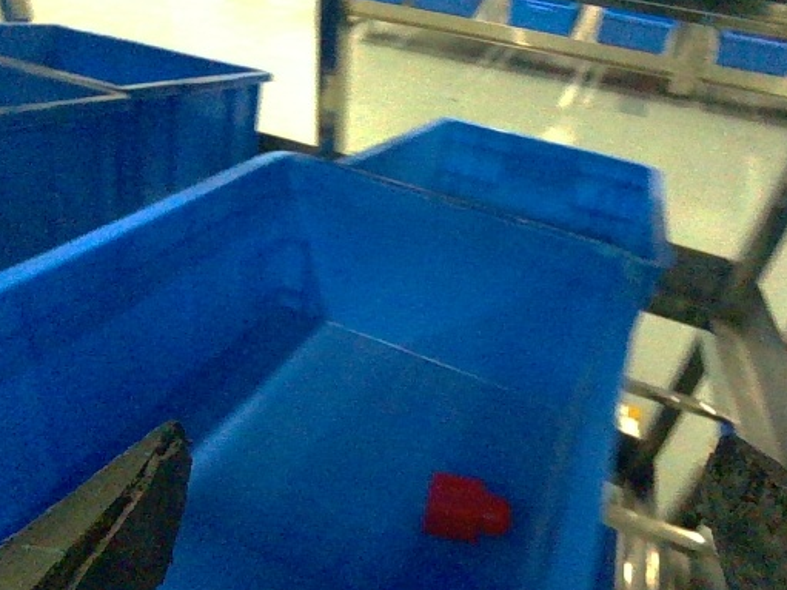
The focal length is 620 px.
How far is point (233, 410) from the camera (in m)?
0.501
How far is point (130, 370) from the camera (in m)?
0.437
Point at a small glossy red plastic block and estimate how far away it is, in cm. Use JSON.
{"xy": [465, 512], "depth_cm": 41.5}
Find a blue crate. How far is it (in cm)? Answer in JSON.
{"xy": [353, 335], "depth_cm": 60.8}
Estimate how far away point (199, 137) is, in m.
0.911
